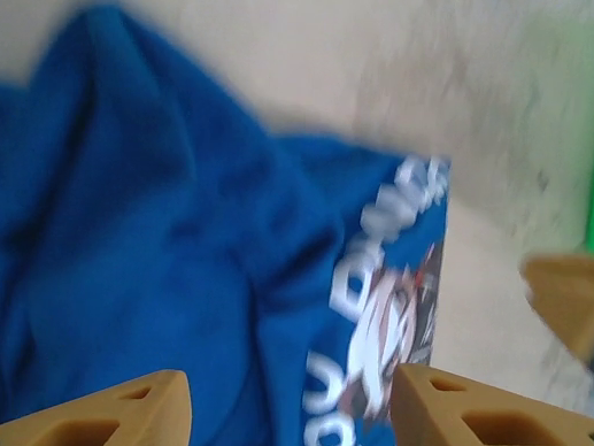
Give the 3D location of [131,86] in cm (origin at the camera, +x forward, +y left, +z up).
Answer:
(16.6, 6.2, 5.1)

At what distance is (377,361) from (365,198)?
0.090m

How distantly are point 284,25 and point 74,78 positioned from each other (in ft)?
0.384

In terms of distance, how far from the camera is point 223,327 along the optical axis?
0.206m

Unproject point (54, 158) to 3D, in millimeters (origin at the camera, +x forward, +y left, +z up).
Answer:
(163, 90, 24)

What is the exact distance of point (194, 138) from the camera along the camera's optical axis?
7.14 inches

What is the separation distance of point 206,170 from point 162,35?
65 mm

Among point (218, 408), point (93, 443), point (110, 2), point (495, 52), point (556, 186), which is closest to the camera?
point (93, 443)

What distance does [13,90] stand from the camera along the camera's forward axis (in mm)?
156

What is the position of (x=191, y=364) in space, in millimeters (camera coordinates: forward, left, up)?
(198, 47, -63)

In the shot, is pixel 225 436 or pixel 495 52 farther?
pixel 495 52

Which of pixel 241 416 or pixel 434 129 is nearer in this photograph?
pixel 241 416

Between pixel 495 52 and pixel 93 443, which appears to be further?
pixel 495 52

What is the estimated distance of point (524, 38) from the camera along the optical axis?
0.414m

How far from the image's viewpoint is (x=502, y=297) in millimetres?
448

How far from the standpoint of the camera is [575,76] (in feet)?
1.654

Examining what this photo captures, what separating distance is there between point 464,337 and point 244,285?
0.903ft

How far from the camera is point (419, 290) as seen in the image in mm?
280

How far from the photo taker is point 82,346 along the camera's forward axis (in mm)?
164

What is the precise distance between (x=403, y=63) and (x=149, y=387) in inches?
11.08

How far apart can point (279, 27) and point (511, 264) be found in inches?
13.60

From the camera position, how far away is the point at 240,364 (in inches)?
8.32

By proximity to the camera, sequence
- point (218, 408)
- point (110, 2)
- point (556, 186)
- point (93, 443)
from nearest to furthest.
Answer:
1. point (93, 443)
2. point (110, 2)
3. point (218, 408)
4. point (556, 186)
